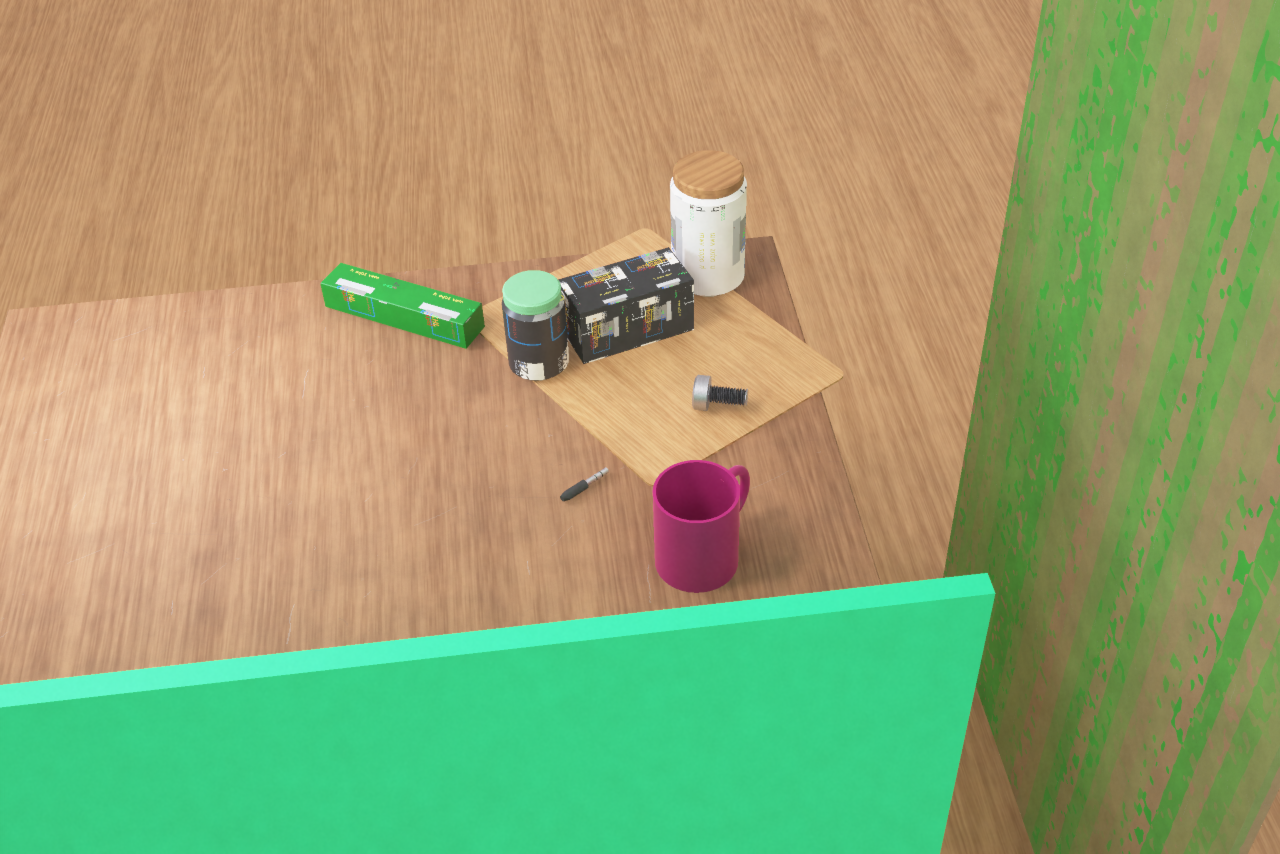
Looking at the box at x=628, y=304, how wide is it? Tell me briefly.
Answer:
Best guess: 0.3 ft.
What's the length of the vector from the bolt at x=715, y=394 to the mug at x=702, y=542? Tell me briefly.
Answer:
Best guess: 0.8 ft.
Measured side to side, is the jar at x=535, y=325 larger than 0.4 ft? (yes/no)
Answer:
No.
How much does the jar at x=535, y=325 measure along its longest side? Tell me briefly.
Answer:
around 0.4 ft
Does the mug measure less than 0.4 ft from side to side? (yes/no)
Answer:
Yes.
